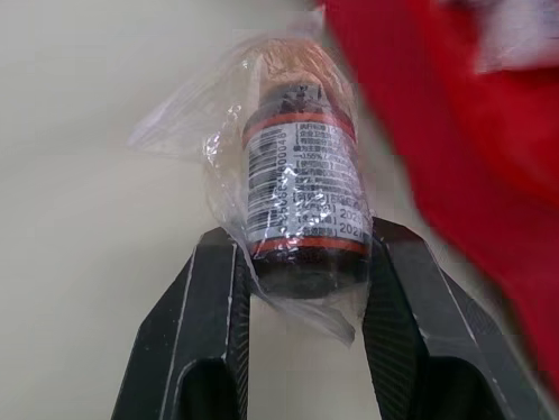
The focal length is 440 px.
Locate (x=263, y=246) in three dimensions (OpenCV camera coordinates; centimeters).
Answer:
(-0.3, 0.6, 7.8)

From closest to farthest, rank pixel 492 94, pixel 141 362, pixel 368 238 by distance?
pixel 141 362
pixel 368 238
pixel 492 94

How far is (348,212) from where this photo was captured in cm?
8.0

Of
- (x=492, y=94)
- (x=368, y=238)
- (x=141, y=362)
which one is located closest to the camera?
(x=141, y=362)

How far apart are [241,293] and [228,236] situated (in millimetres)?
14

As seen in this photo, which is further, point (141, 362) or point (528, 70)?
point (528, 70)

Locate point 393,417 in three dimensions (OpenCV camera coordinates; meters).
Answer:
(0.018, 0.032, 0.069)

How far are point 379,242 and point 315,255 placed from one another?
0.038ft

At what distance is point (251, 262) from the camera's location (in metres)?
0.079

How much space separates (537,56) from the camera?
0.153m

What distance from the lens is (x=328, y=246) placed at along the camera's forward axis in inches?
3.01

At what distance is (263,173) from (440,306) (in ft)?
0.130

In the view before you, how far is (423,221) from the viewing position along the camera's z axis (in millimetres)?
137

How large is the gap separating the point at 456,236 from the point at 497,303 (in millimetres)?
22

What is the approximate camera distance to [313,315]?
0.265 feet

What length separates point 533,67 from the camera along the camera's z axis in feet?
0.509

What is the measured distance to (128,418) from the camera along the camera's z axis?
2.10 inches

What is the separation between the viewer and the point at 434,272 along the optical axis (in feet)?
0.231

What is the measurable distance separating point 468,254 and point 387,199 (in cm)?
2.8

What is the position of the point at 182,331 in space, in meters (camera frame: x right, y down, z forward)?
(-0.014, 0.017, 0.062)

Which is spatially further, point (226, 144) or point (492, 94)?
point (492, 94)

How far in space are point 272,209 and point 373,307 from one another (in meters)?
0.025

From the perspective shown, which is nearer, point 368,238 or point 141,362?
point 141,362
